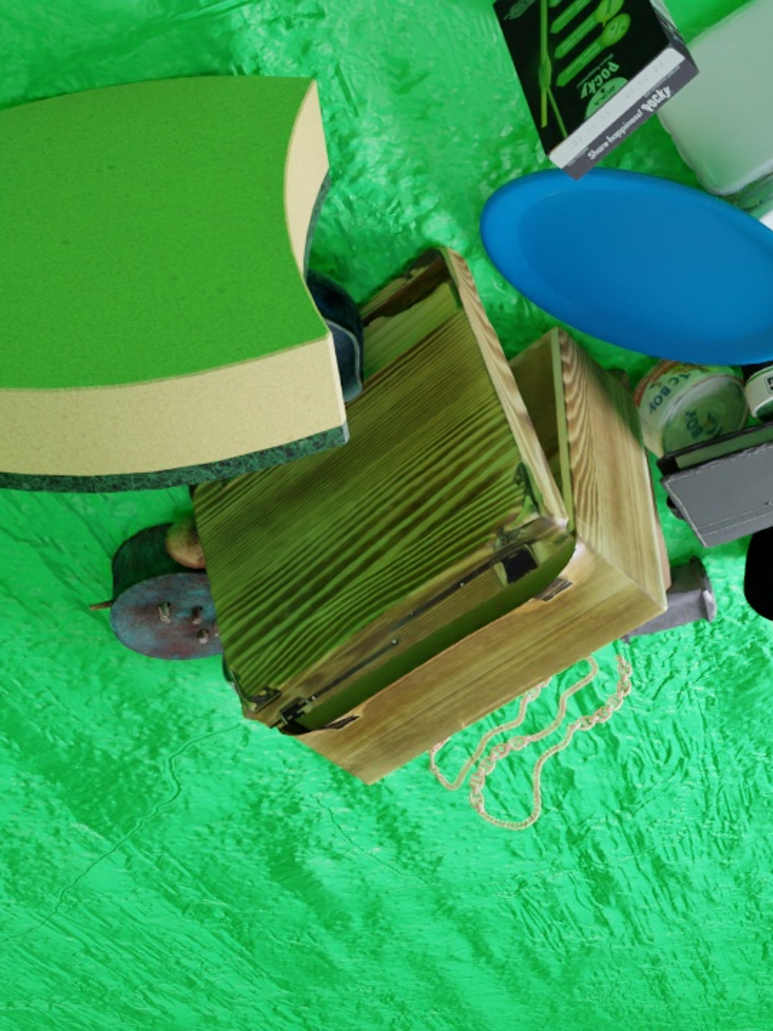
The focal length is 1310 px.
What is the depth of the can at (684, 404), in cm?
99.7
